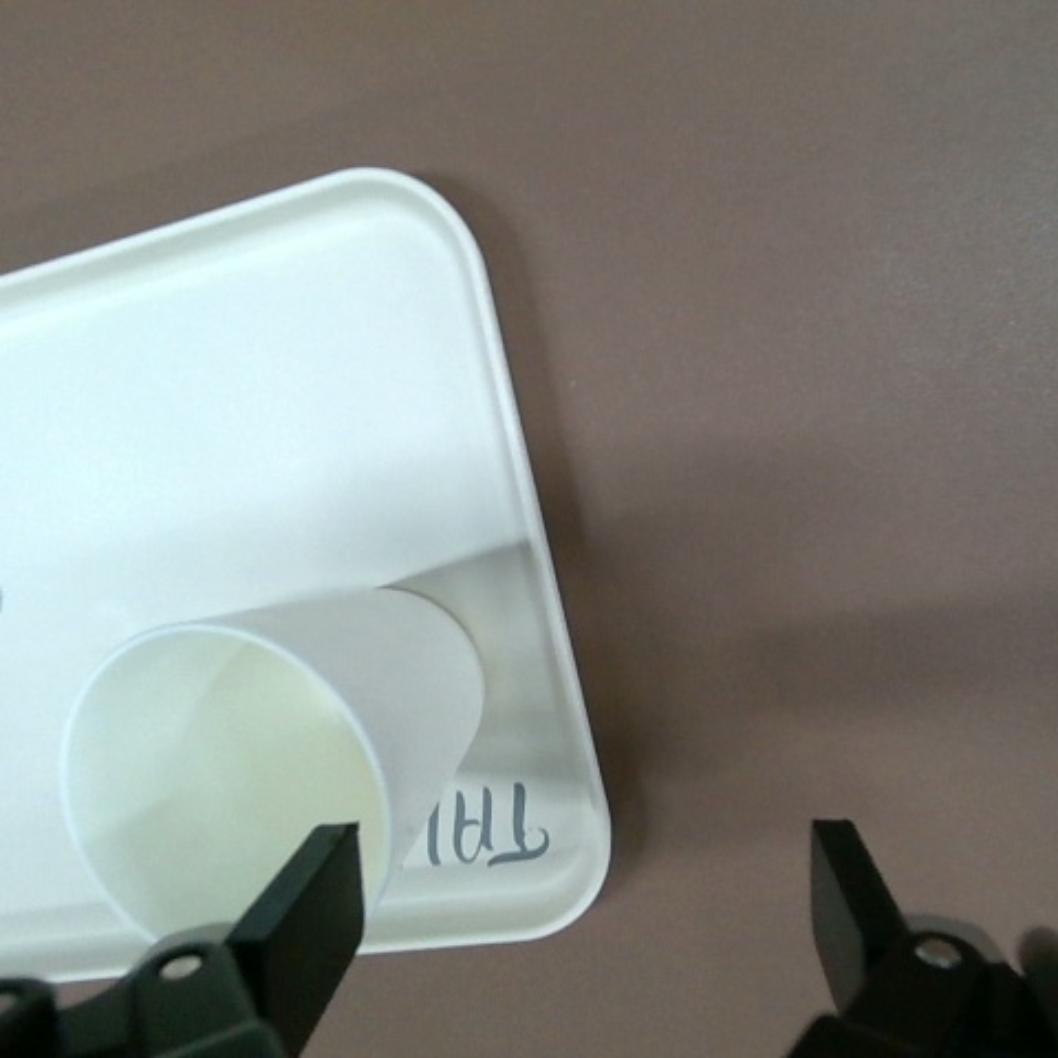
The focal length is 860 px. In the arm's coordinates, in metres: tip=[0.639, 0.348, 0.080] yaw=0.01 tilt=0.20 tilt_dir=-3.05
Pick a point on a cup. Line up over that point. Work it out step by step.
Cup: at (230, 732)
Where the gripper would land: (657, 704)
Offset right in the image ≈ -0.111 m
Offset up in the image ≈ -0.002 m
Image right, in the arm's axes = (cos(yaw), sin(yaw)) = (cos(0.01), sin(0.01)) = (1.000, 0.010)
Image up, in the arm's axes = (-sin(yaw), cos(yaw)) = (-0.010, 1.000)
Move = offset right * image right + offset up * image up = -0.111 * (1.000, 0.010) + (-0.002) * (-0.010, 1.000) = (-0.111, -0.003) m
New position = tip + move = (0.639, 0.348) + (-0.111, -0.003) = (0.528, 0.345) m
Distance to move = sqrt((-0.111)^2 + (-0.003)^2) = 0.111 m
Lined up before moving (within 0.02 m)? 0.111 >= 0.02, so no
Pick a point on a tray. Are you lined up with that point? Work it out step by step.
Tray: at (245, 406)
Where the gripper would land: (657, 704)
Offset right in the image ≈ -0.120 m
Offset up in the image ≈ 0.085 m
Image right, in the arm's axes = (cos(yaw), sin(yaw)) = (cos(0.01), sin(0.01)) = (1.000, 0.010)
Image up, in the arm's axes = (-sin(yaw), cos(yaw)) = (-0.010, 1.000)
Move = offset right * image right + offset up * image up = -0.120 * (1.000, 0.010) + 0.085 * (-0.010, 1.000) = (-0.121, 0.084) m
New position = tip + move = (0.639, 0.348) + (-0.121, 0.084) = (0.518, 0.432) m
Distance to move = sqrt((-0.121)^2 + 0.084^2) = 0.147 m
Lined up (within 0.02 m)? 0.147 >= 0.02, so no
